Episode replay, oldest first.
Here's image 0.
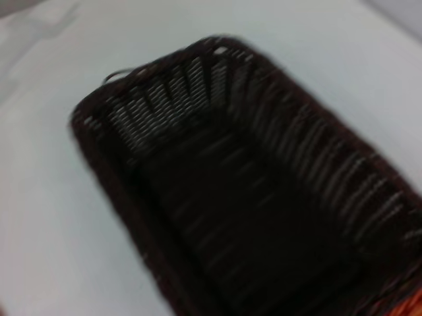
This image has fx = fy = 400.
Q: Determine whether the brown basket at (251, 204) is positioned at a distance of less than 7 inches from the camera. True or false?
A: false
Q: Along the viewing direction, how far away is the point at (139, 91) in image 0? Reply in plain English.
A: The camera is 15.3 inches from the point at (139, 91) in image 0.
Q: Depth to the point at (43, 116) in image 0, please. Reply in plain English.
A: Approximately 19.3 inches.
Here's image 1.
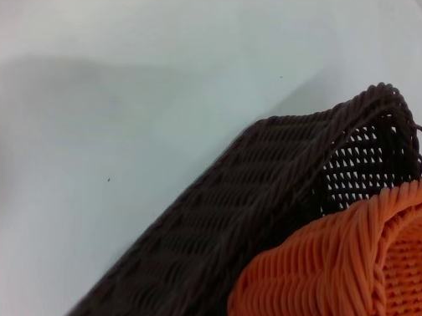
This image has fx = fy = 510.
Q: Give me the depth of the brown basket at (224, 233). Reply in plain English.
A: 9.8 inches from the camera.
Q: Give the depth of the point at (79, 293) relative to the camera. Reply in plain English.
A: 11.7 inches or so.
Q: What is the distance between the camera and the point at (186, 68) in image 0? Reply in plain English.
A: The point at (186, 68) in image 0 sits about 15.9 inches away.
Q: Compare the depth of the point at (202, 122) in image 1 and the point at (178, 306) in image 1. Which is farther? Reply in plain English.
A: That's the point at (202, 122) in image 1.
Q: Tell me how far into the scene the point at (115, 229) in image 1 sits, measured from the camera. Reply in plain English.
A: It's roughly 12.2 inches from the lens.
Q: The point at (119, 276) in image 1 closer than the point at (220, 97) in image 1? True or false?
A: true
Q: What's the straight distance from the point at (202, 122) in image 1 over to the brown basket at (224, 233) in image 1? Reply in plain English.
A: They're about 4.7 inches apart.
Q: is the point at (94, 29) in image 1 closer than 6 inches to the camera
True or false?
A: false
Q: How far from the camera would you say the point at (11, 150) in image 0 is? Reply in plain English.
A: Around 18.4 inches.
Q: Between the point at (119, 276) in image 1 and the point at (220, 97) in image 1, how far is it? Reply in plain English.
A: roughly 5.7 inches
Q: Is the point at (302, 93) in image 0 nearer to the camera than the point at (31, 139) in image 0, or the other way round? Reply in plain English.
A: The point at (302, 93) in image 0 is nearer.
